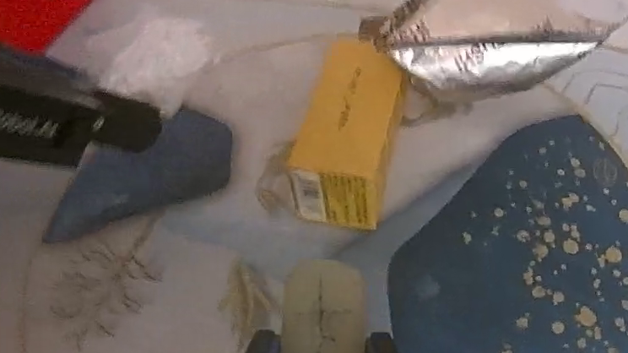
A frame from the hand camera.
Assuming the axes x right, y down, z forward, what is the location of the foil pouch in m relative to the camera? (0.053, -0.059, 0.225)
